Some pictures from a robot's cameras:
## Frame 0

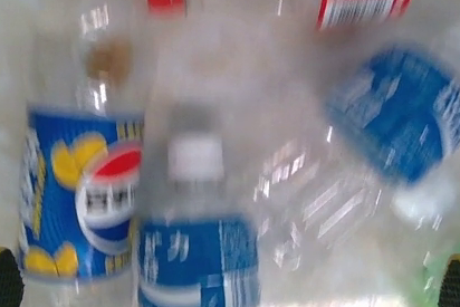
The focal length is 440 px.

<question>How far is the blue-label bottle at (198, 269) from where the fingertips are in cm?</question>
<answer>11.4 cm</answer>
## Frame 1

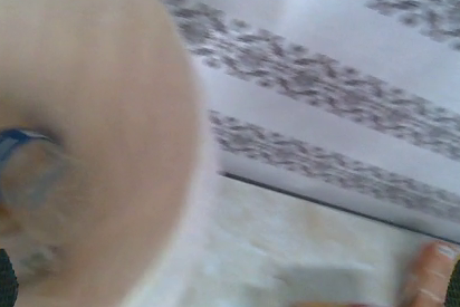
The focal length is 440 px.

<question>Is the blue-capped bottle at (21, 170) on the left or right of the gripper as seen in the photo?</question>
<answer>Left</answer>
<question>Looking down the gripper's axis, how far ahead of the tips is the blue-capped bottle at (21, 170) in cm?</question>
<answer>22.9 cm</answer>
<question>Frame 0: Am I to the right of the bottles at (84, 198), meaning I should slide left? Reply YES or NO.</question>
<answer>YES</answer>
